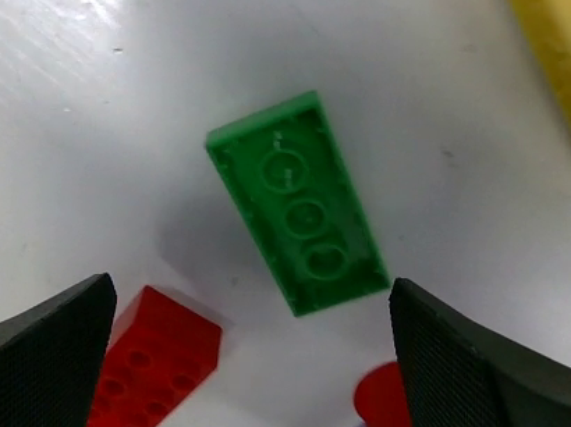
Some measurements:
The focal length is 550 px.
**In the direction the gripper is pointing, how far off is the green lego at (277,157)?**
Looks like 0.023 m.

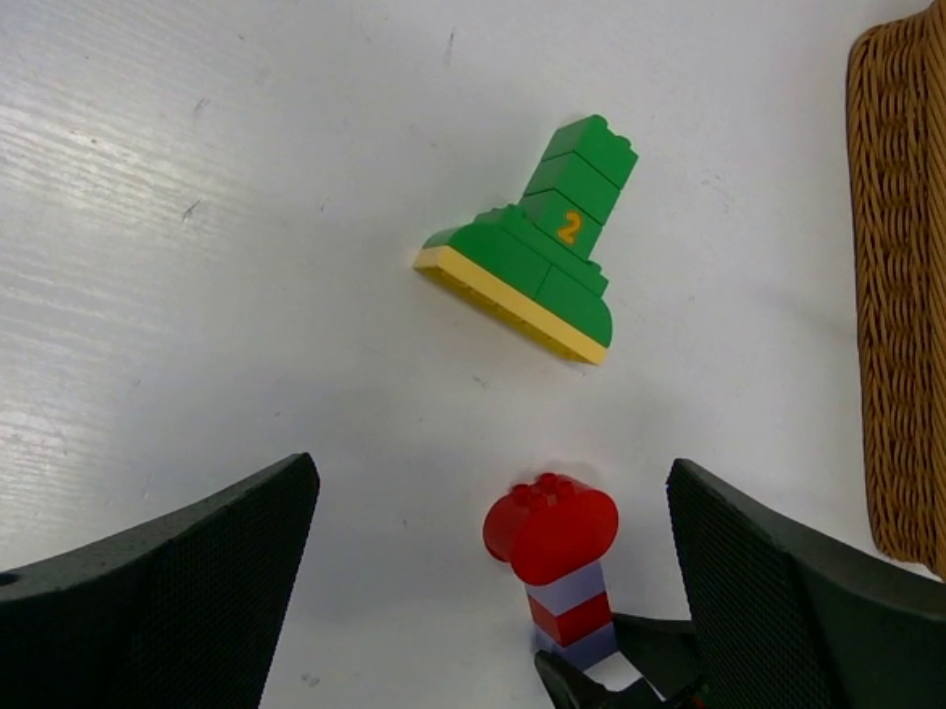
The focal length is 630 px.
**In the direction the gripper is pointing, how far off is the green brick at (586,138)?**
Looks like 0.186 m.

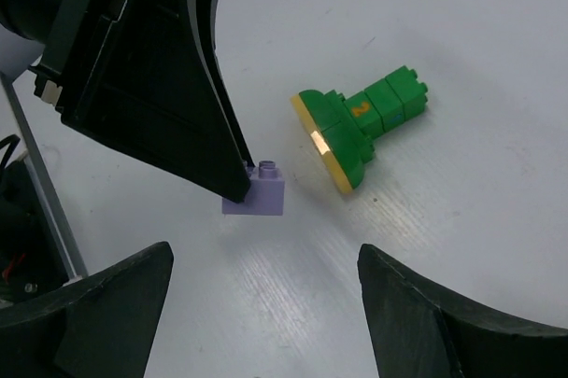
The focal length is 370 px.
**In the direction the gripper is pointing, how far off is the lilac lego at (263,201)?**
Looks like 0.040 m.

